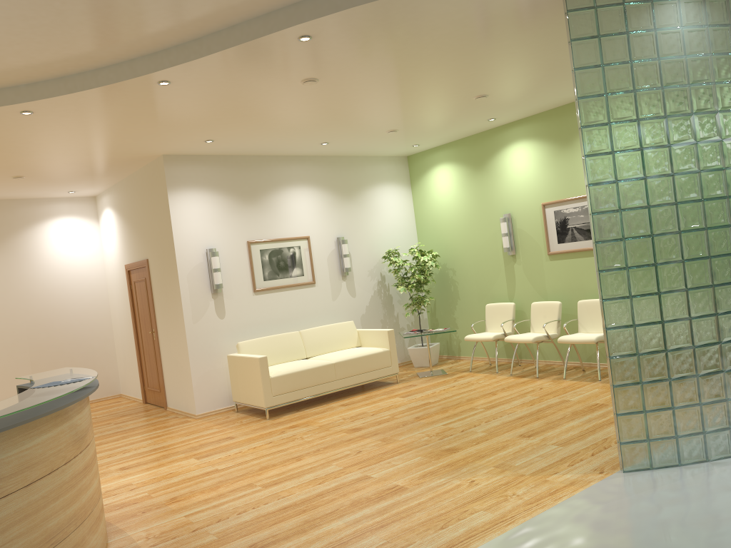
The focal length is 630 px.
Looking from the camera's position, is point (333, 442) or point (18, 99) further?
point (333, 442)

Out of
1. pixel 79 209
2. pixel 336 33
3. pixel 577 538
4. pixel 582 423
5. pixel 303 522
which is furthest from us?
pixel 79 209

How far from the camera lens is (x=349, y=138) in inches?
331

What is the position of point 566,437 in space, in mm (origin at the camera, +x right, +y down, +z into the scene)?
(1686, 1374, 5310)

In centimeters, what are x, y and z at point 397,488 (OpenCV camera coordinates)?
(23, 157, 463)

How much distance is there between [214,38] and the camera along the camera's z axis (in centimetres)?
469

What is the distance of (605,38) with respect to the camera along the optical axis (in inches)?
170

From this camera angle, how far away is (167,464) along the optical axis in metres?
6.03

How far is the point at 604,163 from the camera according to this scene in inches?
171

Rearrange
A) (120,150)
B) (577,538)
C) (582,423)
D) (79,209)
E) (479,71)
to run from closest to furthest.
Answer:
(577,538)
(582,423)
(479,71)
(120,150)
(79,209)

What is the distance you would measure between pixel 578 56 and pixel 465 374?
5192 millimetres

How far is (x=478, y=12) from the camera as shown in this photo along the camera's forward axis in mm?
4555

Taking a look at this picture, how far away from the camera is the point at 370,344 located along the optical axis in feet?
29.3

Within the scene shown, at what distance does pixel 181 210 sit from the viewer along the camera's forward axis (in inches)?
316

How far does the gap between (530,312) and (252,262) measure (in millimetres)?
3889

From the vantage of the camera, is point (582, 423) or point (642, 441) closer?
point (642, 441)

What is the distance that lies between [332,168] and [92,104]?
4.38 m

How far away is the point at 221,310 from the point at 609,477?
17.7ft

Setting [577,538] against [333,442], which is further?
[333,442]

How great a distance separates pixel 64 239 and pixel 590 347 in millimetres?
8106

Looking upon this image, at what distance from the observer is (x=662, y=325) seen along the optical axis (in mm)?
4346

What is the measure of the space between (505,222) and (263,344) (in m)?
3.70

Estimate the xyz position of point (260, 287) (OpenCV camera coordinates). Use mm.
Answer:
(-1435, 190, 8629)
